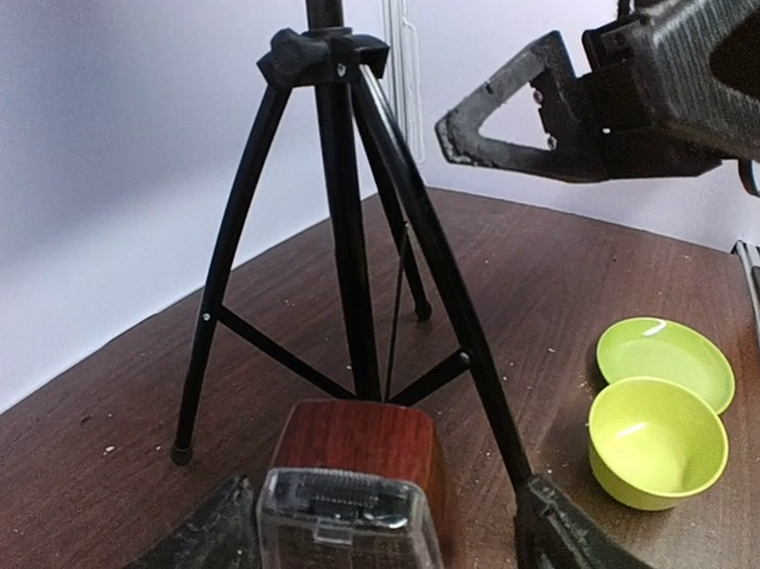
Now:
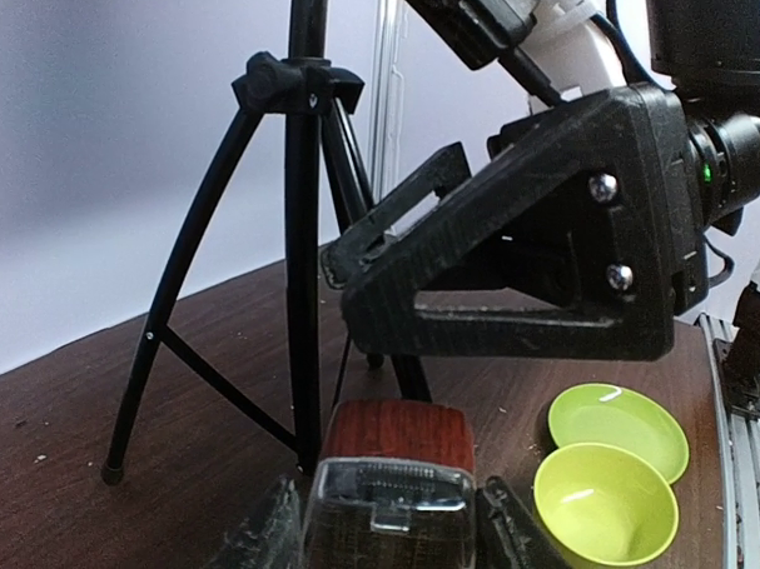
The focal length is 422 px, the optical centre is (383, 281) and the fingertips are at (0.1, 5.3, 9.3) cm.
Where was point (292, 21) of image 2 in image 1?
out of view
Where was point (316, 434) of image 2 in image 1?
[375, 391]
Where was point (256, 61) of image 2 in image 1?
[279, 39]
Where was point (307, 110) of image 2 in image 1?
[335, 80]
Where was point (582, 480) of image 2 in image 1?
[634, 415]
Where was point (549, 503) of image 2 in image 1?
[604, 439]
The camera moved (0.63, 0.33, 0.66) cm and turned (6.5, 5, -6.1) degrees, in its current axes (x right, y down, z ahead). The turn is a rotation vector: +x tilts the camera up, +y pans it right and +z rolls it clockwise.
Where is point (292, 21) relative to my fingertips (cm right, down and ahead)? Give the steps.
Match in image 1: out of view, so can't triangulate
Depth ≈ 18.1 cm
Right of the camera ≈ -4.6 cm
Down from the camera ≈ -13.0 cm
Offset = (right, down, depth) - fingertips = (-4.6, -13.0, 18.1) - (0.1, 5.3, 9.3) = (-4.7, -18.3, 8.8) cm
Is that point where the fingertips would close? no
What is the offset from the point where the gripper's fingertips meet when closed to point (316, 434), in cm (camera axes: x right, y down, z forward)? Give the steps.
Match in image 1: (375, 391)
Lens distortion: small
Corrected for the turn = (375, 391) rotated by (-6.5, -5, 6.1) degrees = (322, 441)
Parallax in y = 441 - 434 = 7 px, too small to triangulate
Depth ≈ 28.9 cm
Right of the camera ≈ -4.9 cm
Down from the camera ≈ 11.1 cm
Offset = (right, down, depth) - fingertips = (-4.9, 11.1, 28.9) - (0.1, 5.3, 9.3) = (-5.0, 5.8, 19.6) cm
Is that point where the fingertips would close? no
